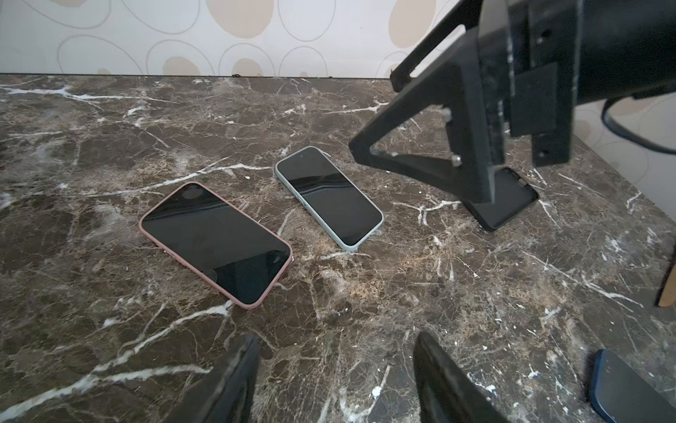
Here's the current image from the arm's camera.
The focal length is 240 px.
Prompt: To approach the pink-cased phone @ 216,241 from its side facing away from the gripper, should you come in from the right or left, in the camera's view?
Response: left

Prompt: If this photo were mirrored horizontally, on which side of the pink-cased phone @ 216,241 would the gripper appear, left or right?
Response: left

